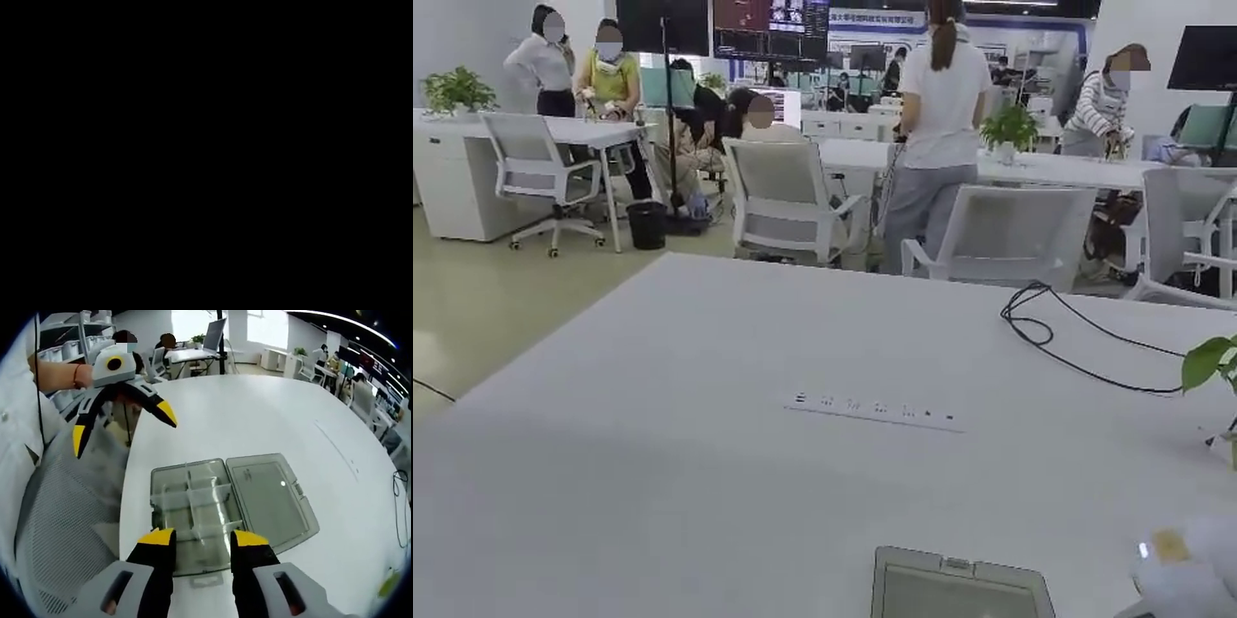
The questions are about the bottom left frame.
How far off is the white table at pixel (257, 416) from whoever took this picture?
I'd estimate 39.2 cm.

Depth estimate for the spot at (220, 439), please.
32.8 cm, roughly.

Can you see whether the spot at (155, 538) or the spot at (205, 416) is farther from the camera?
That's the spot at (205, 416).

